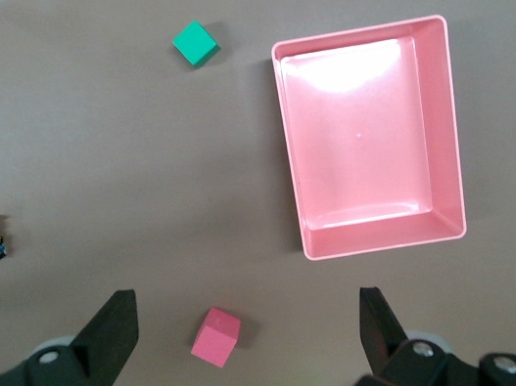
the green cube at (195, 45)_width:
5.3 cm
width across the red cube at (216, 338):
6.7 cm
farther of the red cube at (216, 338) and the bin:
The red cube
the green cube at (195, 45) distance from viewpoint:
57.2 cm
